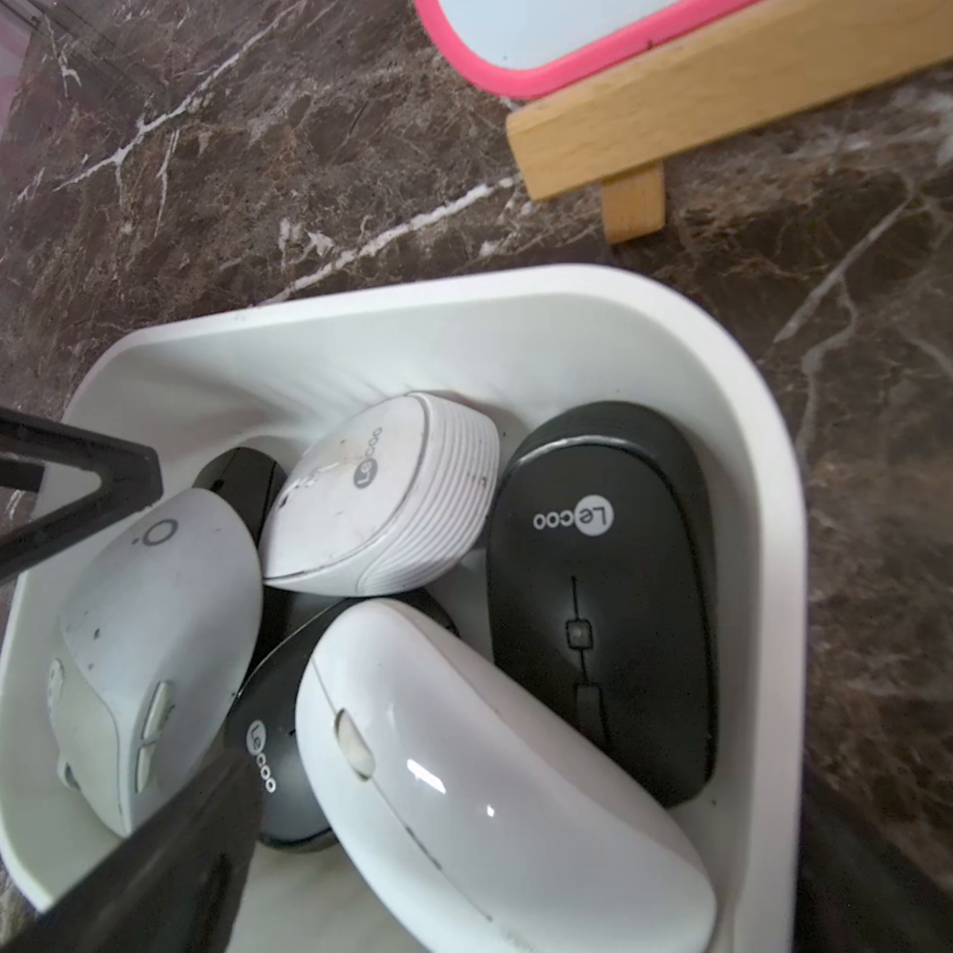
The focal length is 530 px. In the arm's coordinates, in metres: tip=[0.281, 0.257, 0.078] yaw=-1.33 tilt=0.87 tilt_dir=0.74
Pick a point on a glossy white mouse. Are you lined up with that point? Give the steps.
Glossy white mouse: at (482, 784)
Going straight down, the gripper lands at: (501, 781)
Error right in the image ~ -0.003 m
Error up in the image ~ 0.000 m
Image right, in the arm's axes = (cos(yaw), sin(yaw)) = (cos(-1.33), sin(-1.33)) = (0.238, -0.971)
Image up, in the arm's axes = (-sin(yaw), cos(yaw)) = (0.971, 0.238)
Move = error right * image right + error up * image up = -0.003 * (0.238, -0.971) + 0.000 * (0.971, 0.238) = (-0.001, 0.003) m
New position = tip + move = (0.281, 0.257) + (-0.001, 0.003) = (0.280, 0.260) m
Distance to move = sqrt((-0.001)**2 + 0.003**2) = 0.003 m
Lined up (within 0.02 m)? 0.003 < 0.02, so yes
